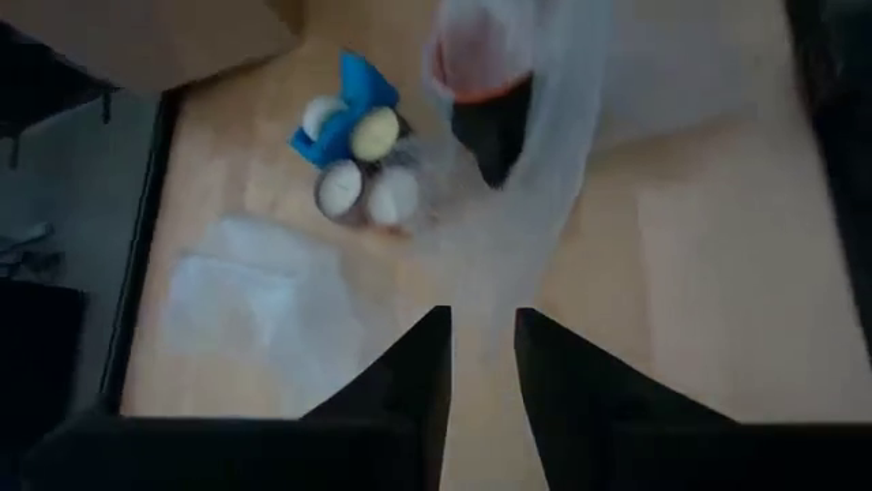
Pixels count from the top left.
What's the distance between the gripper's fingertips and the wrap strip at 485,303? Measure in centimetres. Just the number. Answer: 27.2
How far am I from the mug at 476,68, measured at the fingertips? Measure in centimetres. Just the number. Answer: 26.5
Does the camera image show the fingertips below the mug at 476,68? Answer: yes
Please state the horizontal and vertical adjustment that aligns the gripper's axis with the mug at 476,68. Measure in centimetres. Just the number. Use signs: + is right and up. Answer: [1.6, 7.0]
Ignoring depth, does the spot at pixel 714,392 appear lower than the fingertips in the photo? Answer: yes
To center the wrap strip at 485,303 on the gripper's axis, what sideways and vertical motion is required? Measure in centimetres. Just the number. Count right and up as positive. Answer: [2.8, -11.8]
